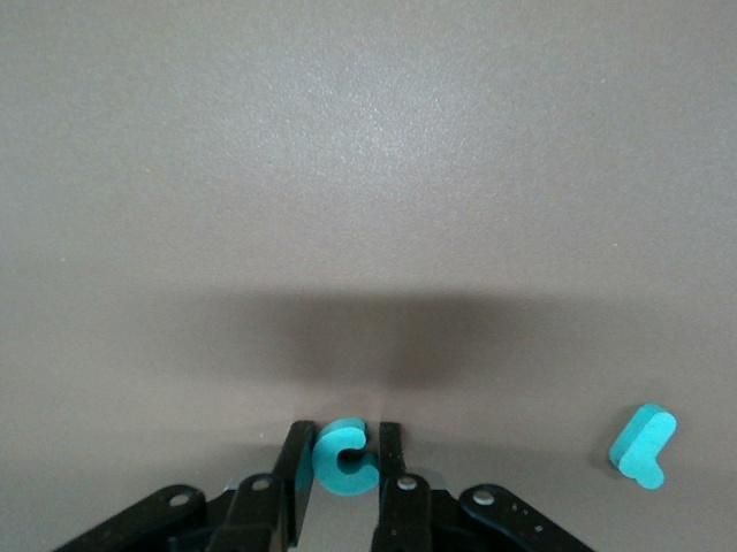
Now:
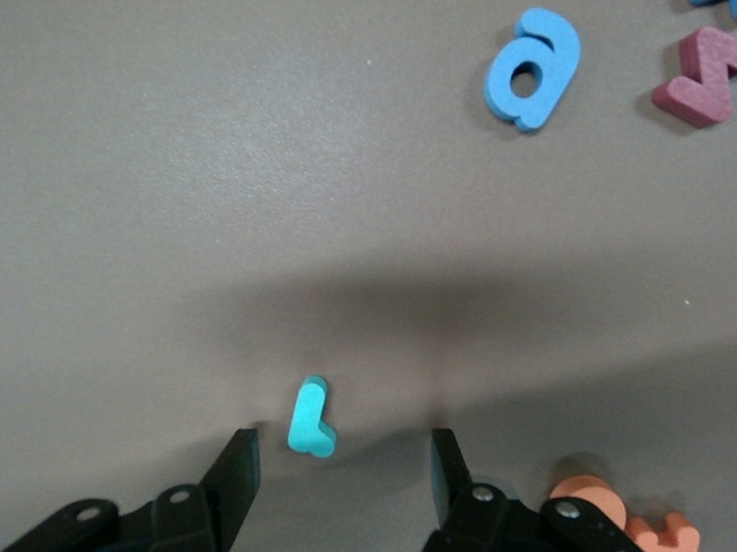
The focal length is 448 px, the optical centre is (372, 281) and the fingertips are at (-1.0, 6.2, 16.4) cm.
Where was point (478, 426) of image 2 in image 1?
out of view
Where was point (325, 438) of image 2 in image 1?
[657, 469]
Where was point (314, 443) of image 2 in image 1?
[645, 472]
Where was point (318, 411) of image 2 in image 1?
[662, 441]
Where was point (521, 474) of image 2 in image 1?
out of view
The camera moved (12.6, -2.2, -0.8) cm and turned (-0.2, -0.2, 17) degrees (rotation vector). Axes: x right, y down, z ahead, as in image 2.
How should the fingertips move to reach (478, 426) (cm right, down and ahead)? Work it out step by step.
In image 1: out of view, so can't triangulate
Depth ≈ 16.2 cm
Right of the camera = (x - centre x) × depth / focal length = (478 - 372) × 16.2 / 448 = 3.8 cm
Down from the camera = (y - centre y) × depth / focal length = (426 - 281) × 16.2 / 448 = 5.2 cm
Offset = (right, down, depth) - fingertips = (3.8, 5.2, 16.2) - (-1.0, 6.2, 16.4) = (4.8, -1.0, -0.2) cm
Would closing now pinch that exact spot? maybe
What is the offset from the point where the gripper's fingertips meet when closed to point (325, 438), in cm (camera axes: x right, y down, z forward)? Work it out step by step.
In image 1: (657, 469)
Lens distortion: small
With the camera's turn undone = (657, 469) rotated by (0.2, 0.2, -17) degrees = (701, 376)
Shift in x = 701 - 325 = 376 px
Pixels from centre = 701 - 372 = 329 px
Depth = (focal length × move right - pixels from centre × move ahead) / shift = (448 × 12.6 - 329 × (-0.8)) / 376 = (5644.8 - (-263.2)) / 376 = 5908 / 376 = 15.7 cm
Right of the camera = (x - centre x) × depth / focal length = (325 - 372) × 15.7 / 448 = -1.6 cm
Down from the camera = (y - centre y) × depth / focal length = (438 - 281) × 15.7 / 448 = 5.5 cm
Offset = (right, down, depth) - fingertips = (-1.6, 5.5, 15.7) - (-1.0, 6.2, 16.4) = (-0.6, -0.7, -0.7) cm
Would closing now pinch that exact spot? yes
